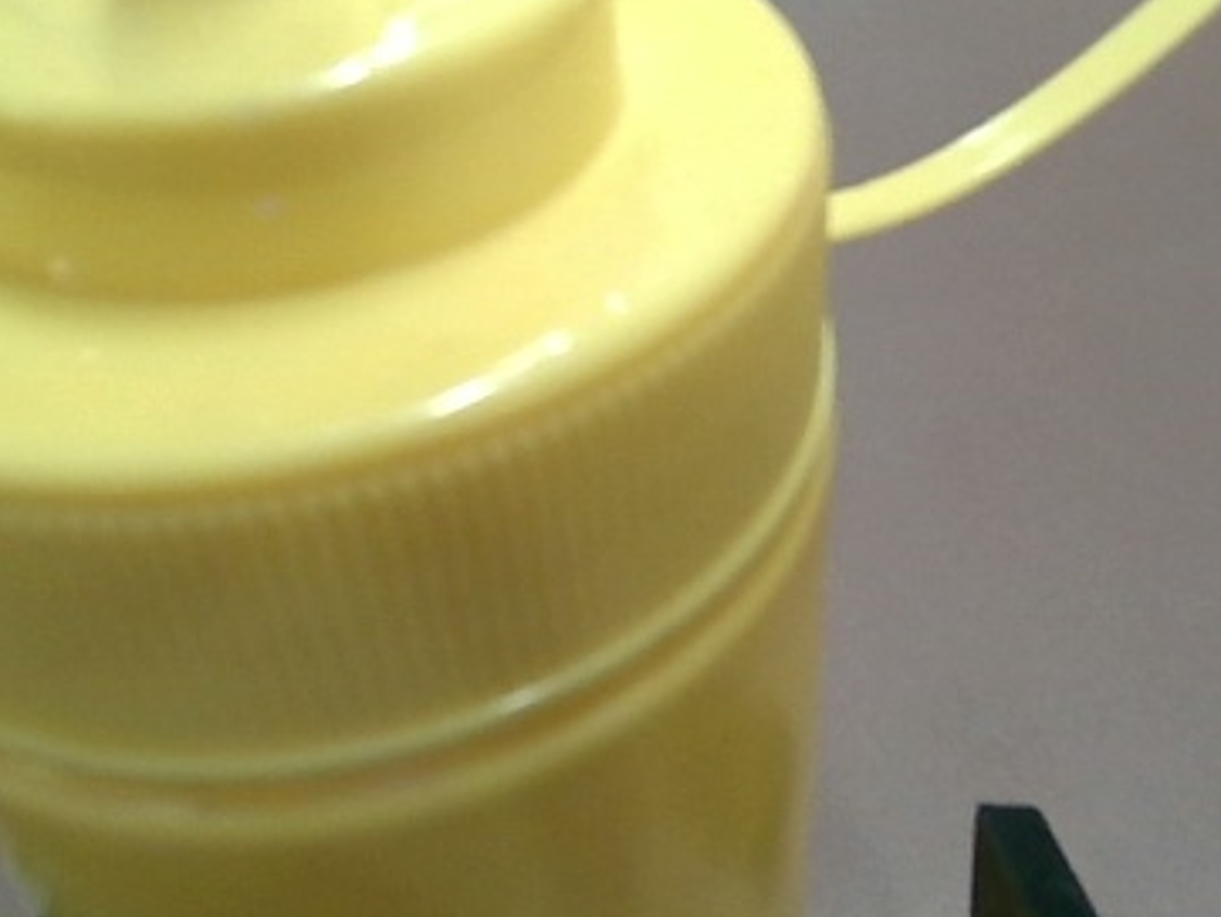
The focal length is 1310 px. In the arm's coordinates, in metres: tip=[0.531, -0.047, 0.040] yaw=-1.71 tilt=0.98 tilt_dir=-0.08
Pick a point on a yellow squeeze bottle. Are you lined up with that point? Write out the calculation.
Yellow squeeze bottle: pixel (262, 336)
Where the gripper would land, going straight down: (608, 837)
Error right in the image ≈ -0.003 m
Error up in the image ≈ -0.031 m (measured in the arm's xy plane; from this camera angle, the point appears above the landing spot)
Image right, in the arm's axes = (cos(yaw), sin(yaw)) = (cos(-1.71), sin(-1.71)) = (-0.139, -0.990)
Image up, in the arm's axes = (-sin(yaw), cos(yaw)) = (0.990, -0.139)
Move = error right · image right + error up · image up = -0.003 · (-0.139, -0.990) + (-0.031) · (0.990, -0.139) = (-0.030, 0.007) m
New position = tip + move = (0.531, -0.047) + (-0.030, 0.007) = (0.501, -0.040) m
Distance to move = √((-0.030)² + 0.007²) = 0.031 m
Lined up (within 0.02 m)? 0.031 ≥ 0.02, so no
